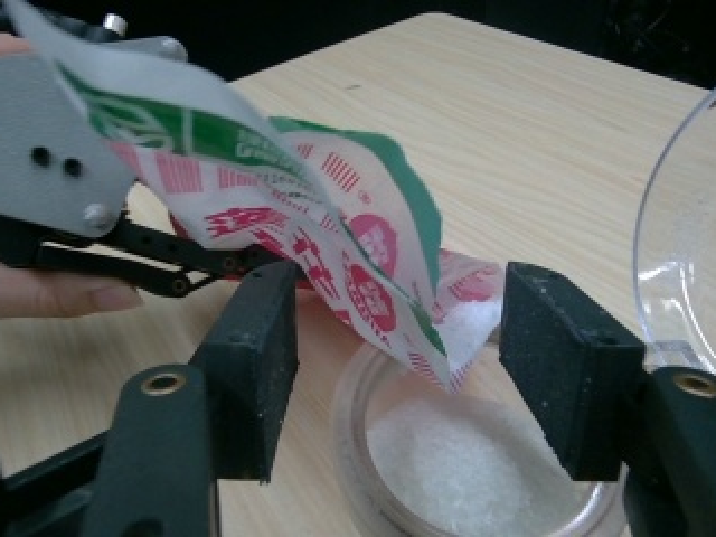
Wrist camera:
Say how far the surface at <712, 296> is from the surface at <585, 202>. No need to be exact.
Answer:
0.10 metres
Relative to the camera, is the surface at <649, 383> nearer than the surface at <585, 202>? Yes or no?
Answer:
yes
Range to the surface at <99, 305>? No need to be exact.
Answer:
0.18 metres
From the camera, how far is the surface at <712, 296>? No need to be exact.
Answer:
0.27 metres
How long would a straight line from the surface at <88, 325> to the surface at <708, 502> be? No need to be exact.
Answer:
0.31 metres
